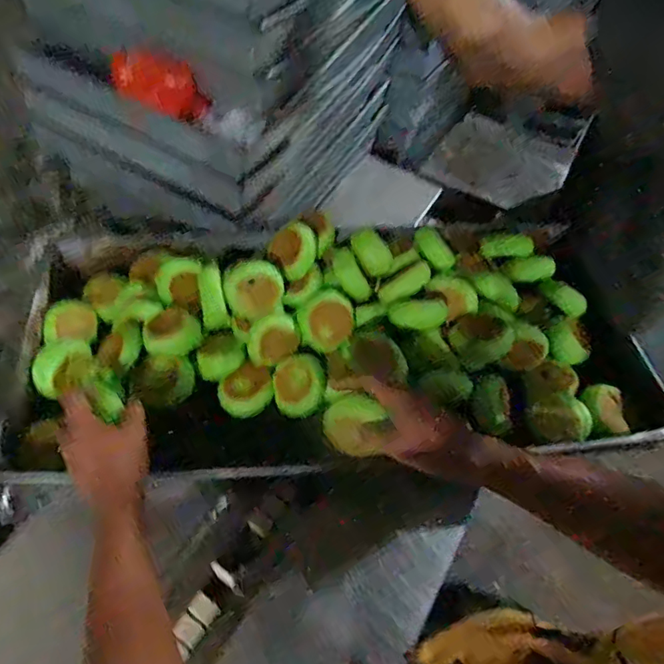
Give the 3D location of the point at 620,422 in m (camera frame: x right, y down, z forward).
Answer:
(0.361, 0.112, 0.685)

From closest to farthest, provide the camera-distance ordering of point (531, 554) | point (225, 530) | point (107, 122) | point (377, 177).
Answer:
point (531, 554) < point (225, 530) < point (107, 122) < point (377, 177)

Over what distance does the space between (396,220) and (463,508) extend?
0.865 meters

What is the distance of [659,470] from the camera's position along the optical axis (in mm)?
632

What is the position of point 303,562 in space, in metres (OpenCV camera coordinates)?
(-0.036, 0.282, 0.656)

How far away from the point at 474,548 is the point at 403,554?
3.25 inches

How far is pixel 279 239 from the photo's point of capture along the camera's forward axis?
2.379ft

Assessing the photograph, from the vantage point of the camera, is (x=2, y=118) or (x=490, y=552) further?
(x=2, y=118)

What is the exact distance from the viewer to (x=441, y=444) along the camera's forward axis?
26.34 inches

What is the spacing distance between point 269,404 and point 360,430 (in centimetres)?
17.8

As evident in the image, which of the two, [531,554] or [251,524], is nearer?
[531,554]

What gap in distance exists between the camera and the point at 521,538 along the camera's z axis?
60.9 centimetres

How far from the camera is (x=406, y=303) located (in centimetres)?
72.6

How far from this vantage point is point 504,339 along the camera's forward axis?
2.323 ft

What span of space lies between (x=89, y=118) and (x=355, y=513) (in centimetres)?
71.3

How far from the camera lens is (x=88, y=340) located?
70.8 cm

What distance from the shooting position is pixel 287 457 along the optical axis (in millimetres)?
683

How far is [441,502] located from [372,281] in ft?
0.988

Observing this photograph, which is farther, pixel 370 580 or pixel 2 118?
pixel 2 118

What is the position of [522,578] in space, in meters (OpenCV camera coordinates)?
(0.208, 0.269, 0.600)

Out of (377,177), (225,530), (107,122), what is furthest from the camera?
(377,177)

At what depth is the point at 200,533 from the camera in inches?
25.76

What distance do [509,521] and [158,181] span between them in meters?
0.687
